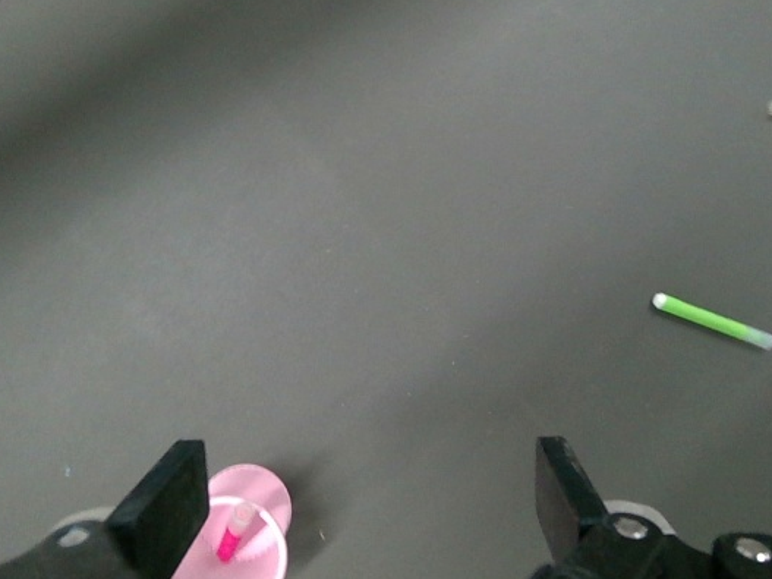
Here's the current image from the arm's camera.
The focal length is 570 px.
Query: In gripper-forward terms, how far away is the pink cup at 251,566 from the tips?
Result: approximately 0.279 metres
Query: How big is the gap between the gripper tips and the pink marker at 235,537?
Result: approximately 0.380 metres
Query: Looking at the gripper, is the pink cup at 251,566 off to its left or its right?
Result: left
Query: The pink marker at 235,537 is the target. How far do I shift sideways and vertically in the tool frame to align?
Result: left 0.136 metres / down 0.198 metres
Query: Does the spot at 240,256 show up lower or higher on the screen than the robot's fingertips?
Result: higher
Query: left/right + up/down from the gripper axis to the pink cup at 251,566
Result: left 0.119 metres / down 0.214 metres
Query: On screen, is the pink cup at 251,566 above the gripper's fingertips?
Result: no
